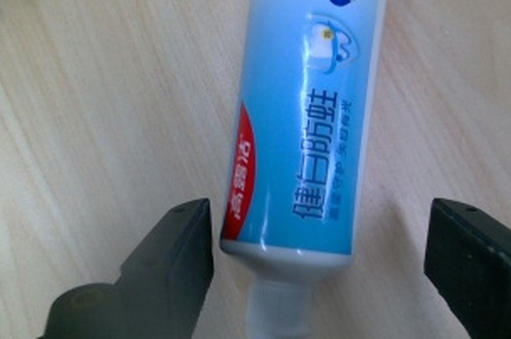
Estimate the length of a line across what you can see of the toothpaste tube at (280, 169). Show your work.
Physical span ≈ 3.3 cm
Opposite edges: (230, 163), (359, 179)
Apparent span = √((359 − 230)² + (179 − 163)²) = 130 px
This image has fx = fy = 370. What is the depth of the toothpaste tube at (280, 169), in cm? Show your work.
Depth = focal length × physical span / apparent span = 370 × 3.3 / 130 = 9.4 cm
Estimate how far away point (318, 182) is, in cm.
8.8
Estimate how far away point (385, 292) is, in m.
0.123
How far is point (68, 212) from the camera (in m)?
0.126
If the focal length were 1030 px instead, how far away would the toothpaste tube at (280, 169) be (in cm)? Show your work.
Depth = focal length × physical span / apparent span = 1030 × 3.3 / 130 = 26.1 cm
